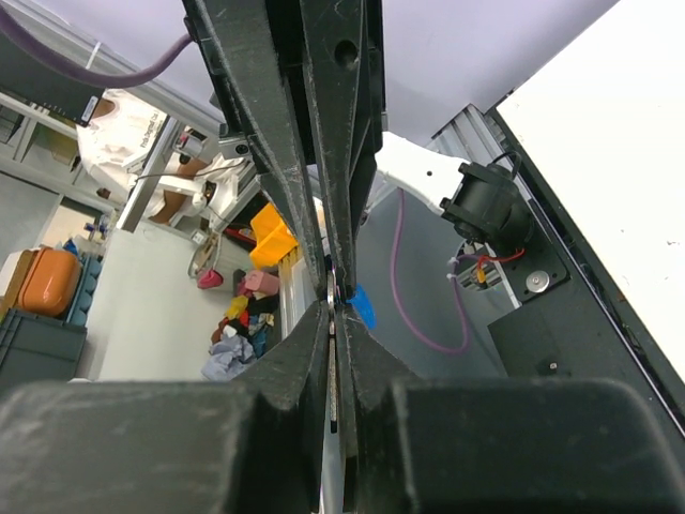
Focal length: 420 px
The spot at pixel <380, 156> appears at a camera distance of fifty-two centimetres.
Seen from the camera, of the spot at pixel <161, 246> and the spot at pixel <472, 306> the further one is the spot at pixel <161, 246>.
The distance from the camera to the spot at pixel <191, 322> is two hundred fifty-five centimetres.
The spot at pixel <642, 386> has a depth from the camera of forty-one centimetres.
